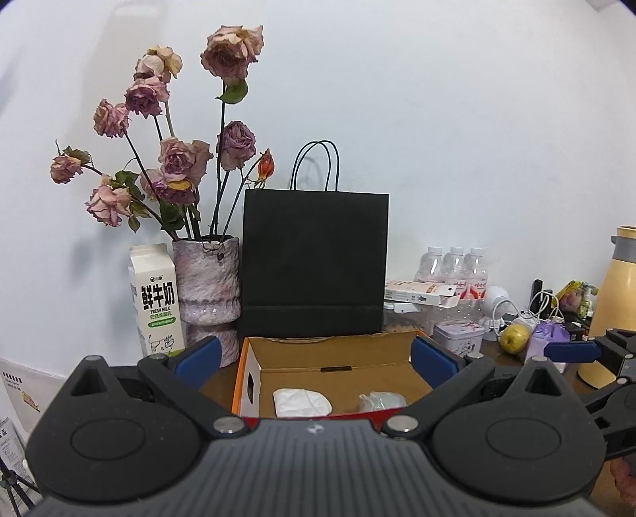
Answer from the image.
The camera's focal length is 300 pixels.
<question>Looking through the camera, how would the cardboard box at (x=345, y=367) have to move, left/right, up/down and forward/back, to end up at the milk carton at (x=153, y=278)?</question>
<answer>Left by 31.9 cm / up by 17.0 cm / back by 10.7 cm.</answer>
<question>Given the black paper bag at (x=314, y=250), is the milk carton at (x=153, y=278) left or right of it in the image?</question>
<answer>Left.</answer>
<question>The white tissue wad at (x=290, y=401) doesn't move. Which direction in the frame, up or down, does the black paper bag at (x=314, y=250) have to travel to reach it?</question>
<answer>Down.</answer>
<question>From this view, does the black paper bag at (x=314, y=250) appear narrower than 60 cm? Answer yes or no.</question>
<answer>Yes.</answer>
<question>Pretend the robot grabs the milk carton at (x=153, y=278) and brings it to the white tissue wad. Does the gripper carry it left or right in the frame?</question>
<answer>Right.</answer>
